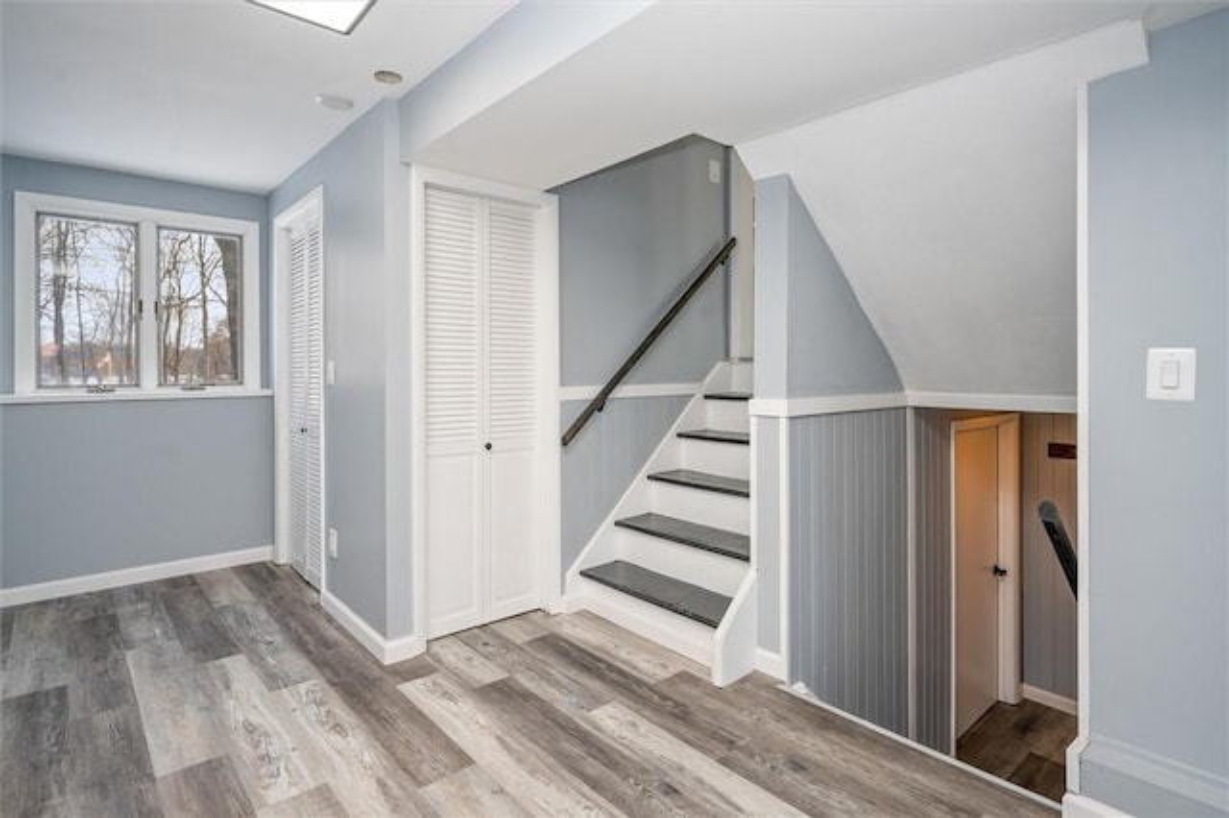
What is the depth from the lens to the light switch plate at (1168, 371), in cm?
159.7
